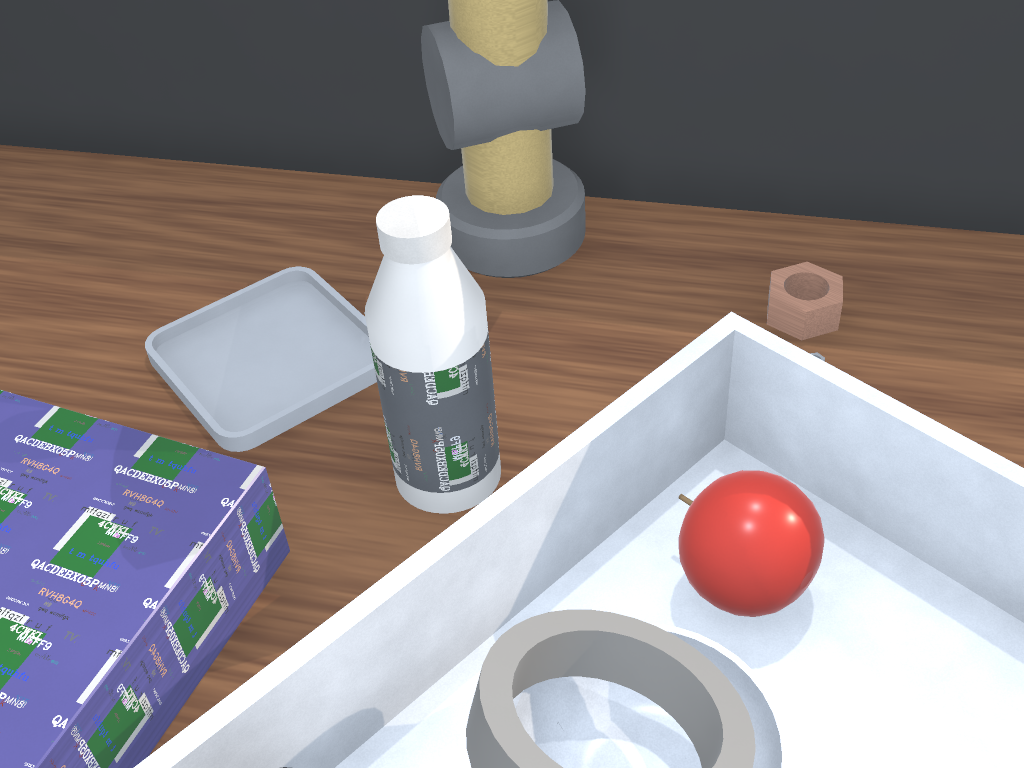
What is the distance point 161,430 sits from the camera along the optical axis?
2.031ft

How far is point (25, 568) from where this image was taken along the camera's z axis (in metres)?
0.479

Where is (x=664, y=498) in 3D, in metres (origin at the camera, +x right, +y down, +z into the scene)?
(0.073, 0.055, 0.561)

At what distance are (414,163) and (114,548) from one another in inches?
14.47

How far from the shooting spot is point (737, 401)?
0.563 m

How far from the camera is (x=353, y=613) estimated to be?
0.434 m

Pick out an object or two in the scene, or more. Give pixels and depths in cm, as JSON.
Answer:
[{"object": "nut", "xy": [805, 300], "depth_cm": 63.4}]

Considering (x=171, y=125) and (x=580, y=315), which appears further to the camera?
(x=171, y=125)

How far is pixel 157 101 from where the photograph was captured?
0.783 meters

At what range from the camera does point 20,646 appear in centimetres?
45.1

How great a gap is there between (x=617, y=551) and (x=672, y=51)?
0.300 m

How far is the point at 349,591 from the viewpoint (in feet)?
1.756

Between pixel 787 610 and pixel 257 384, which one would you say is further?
pixel 257 384

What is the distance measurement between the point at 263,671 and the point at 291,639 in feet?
0.330

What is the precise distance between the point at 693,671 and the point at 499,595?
0.097m

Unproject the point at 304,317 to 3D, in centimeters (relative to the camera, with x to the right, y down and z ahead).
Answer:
(-11.9, -3.8, 67.6)

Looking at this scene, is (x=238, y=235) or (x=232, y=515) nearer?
(x=232, y=515)

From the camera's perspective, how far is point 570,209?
68.5 cm
